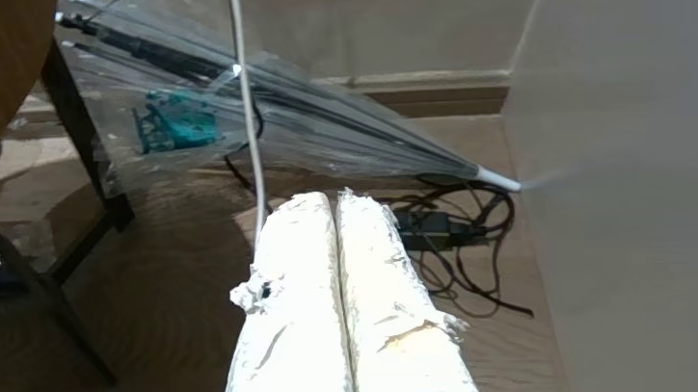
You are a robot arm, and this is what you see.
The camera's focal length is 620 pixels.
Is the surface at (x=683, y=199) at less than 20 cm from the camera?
no

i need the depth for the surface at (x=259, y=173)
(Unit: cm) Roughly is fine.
74 cm

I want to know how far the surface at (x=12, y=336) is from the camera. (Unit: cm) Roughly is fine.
70 cm

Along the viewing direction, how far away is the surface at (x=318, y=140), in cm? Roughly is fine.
81 cm

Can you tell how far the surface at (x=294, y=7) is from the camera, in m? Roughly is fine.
0.75 m

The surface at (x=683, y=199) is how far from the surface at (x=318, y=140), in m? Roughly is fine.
0.43 m

